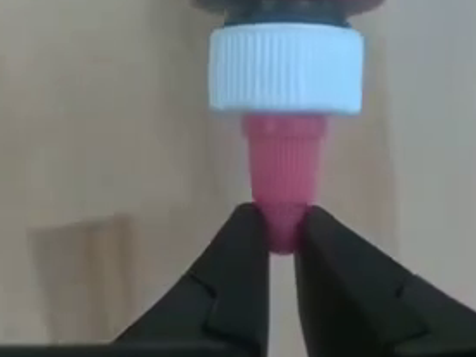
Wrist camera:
What's the overall length of the white cap located at (283,64)? Roughly 2.6cm.
will need to grip the white cap located at (283,64), how wide is it Roughly 1.4cm.
The white cap located at (283,64) — depth? Depth: 8.9cm.
